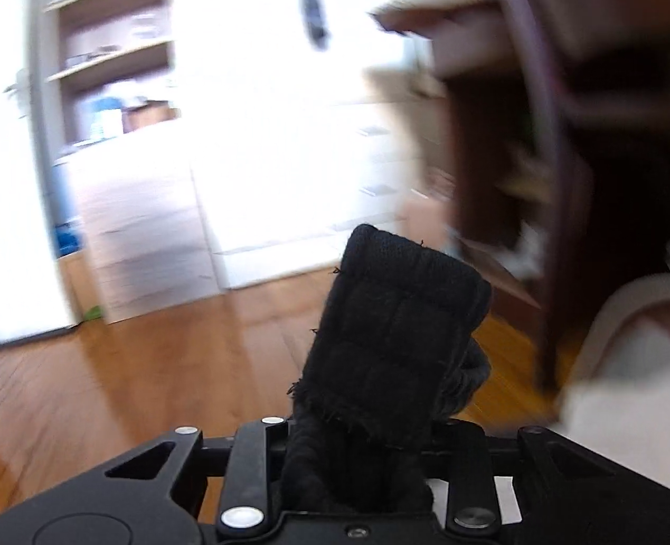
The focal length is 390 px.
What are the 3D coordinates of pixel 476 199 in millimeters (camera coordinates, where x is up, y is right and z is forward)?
(210, 389, 1027)

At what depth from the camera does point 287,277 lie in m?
1.41

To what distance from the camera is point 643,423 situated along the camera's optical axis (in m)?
0.20

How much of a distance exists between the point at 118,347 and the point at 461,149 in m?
1.12

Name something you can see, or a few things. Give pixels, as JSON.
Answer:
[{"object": "dark wooden desk", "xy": [601, 159]}]

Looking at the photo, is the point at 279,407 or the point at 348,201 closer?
the point at 279,407

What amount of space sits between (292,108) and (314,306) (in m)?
0.74

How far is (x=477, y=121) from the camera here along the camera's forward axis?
97.6 centimetres

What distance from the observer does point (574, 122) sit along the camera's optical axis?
16.36 inches

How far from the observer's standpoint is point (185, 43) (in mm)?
1156

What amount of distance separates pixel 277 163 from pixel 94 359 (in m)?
0.89

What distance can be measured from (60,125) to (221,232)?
0.83 metres

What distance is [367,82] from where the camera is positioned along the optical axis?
138.1cm

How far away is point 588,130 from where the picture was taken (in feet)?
1.38

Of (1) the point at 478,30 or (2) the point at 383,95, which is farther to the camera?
(2) the point at 383,95

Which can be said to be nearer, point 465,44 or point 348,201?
point 465,44

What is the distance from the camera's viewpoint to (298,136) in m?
1.36

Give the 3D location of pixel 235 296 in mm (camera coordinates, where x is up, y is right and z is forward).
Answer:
(-76, -337, 1297)
